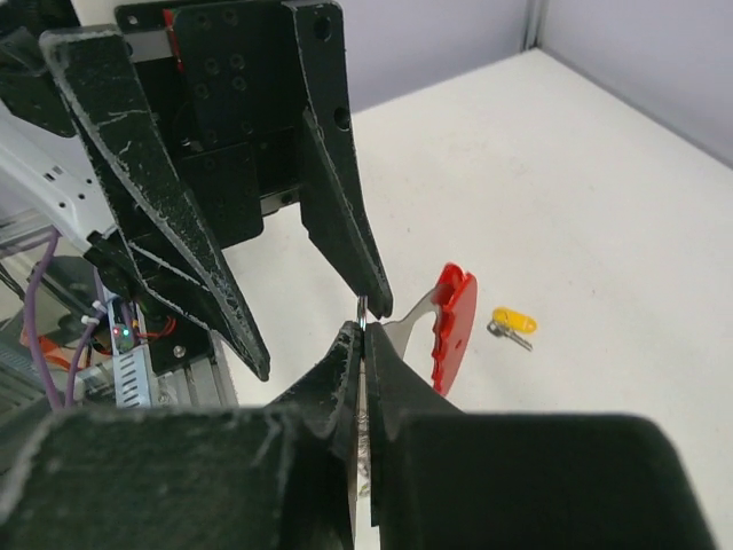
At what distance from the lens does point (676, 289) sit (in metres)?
0.50

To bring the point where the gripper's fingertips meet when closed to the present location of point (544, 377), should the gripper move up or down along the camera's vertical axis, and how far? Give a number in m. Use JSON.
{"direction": "down", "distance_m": 0.084}

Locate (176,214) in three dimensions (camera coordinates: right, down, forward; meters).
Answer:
(-0.064, -0.021, 0.148)

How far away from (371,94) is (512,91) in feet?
0.83

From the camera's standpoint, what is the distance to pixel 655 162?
0.62 metres

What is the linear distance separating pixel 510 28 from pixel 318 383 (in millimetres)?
955

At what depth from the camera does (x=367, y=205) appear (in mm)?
633

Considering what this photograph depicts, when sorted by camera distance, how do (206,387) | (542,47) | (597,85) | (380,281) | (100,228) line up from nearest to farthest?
(380,281) < (100,228) < (206,387) < (597,85) < (542,47)

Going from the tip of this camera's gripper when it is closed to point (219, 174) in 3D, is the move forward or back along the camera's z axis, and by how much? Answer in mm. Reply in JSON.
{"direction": "forward", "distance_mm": 40}

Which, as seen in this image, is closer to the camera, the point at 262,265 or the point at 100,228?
the point at 100,228

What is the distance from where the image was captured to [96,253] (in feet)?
1.44

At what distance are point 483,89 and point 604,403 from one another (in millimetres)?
569

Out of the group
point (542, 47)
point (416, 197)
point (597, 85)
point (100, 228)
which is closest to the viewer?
point (100, 228)

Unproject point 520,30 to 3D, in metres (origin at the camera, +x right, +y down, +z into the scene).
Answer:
(0.298, -0.485, 0.864)

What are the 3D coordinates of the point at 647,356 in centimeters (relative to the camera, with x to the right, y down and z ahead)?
(28.7, 8.1, 45.4)

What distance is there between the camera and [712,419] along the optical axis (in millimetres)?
411

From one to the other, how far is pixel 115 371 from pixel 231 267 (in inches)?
7.27

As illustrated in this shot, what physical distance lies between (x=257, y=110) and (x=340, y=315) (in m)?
0.36

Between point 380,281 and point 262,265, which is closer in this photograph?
point 380,281

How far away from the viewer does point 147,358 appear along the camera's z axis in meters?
0.52

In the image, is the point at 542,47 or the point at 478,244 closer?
the point at 478,244

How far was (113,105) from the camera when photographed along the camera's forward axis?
136 mm

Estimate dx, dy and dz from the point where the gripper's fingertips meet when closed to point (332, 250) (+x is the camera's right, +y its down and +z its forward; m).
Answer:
(-0.014, -0.030, 0.048)

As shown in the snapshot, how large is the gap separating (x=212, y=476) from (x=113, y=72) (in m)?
0.14

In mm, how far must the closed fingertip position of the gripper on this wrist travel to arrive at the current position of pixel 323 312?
386

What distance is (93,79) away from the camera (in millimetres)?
131

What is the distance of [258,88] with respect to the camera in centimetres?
17.8
